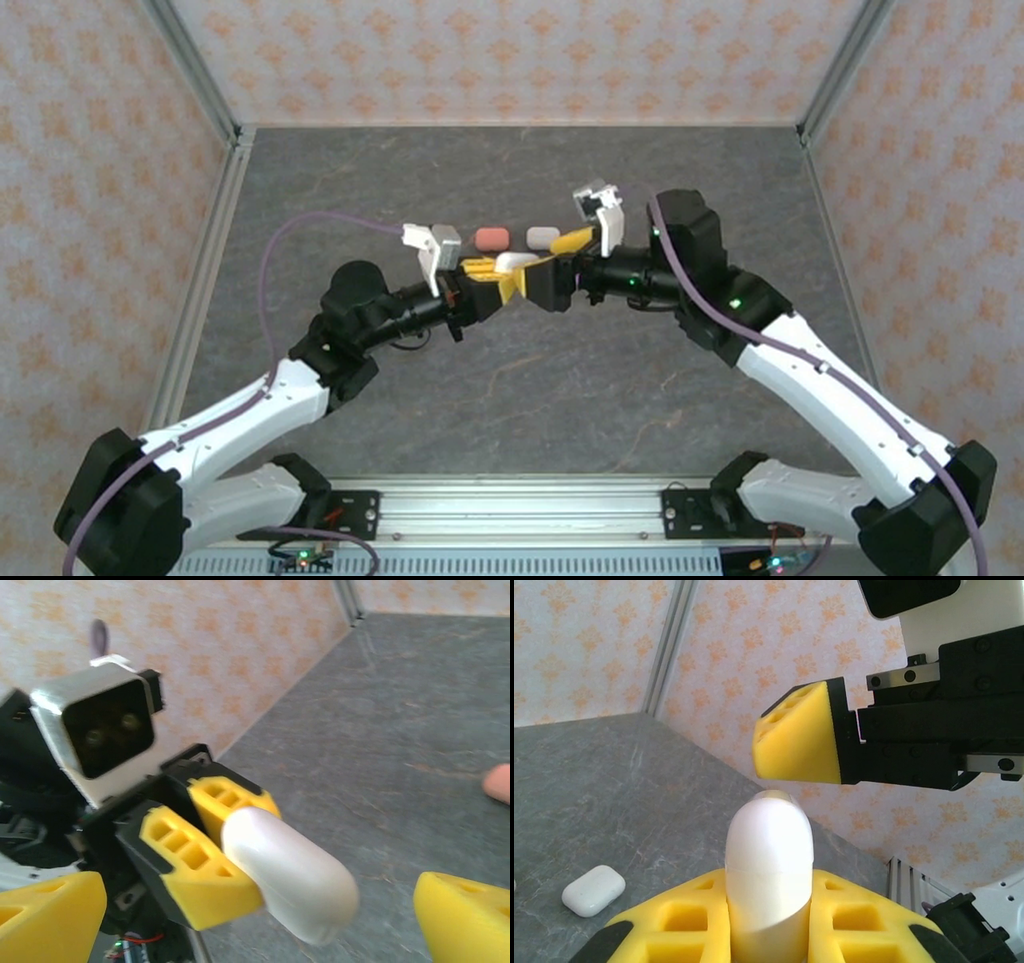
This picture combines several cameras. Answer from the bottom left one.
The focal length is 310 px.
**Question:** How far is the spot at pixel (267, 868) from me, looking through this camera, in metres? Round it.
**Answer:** It's 0.12 m away.

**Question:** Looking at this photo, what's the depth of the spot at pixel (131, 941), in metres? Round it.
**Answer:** Its depth is about 0.46 m.

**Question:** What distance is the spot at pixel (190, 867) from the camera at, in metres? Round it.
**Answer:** About 0.13 m.

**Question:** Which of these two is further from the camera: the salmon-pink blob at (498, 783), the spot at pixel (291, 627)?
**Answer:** The spot at pixel (291, 627) is farther.

